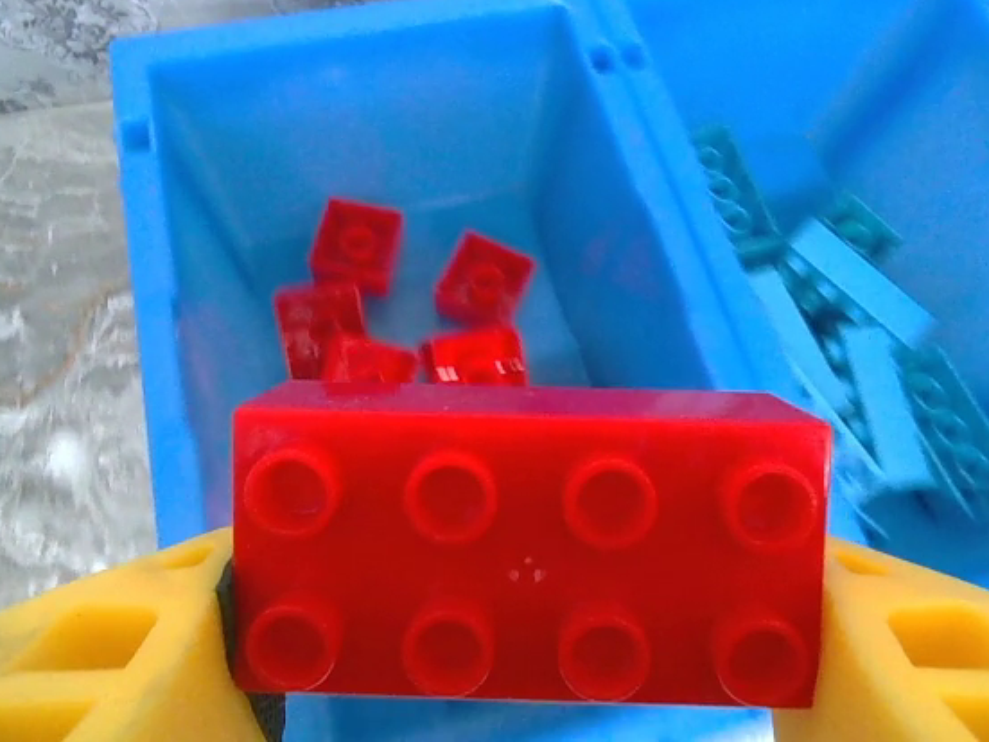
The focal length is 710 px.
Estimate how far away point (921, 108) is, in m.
0.295
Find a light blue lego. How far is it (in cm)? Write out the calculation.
Position in the image: (821, 261)
Endpoints: (794, 237), (919, 342)
Size in pixels = √((919 - 794)² + (342 - 237)²) = 163 px
True size ≈ 6.5 cm
Depth = focal length × true size / size in pixels = 710 × 6.5 / 163 = 28.3 cm
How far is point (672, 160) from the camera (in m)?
0.212
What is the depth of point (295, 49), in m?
0.218
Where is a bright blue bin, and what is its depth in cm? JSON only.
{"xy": [523, 114], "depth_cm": 27.8}
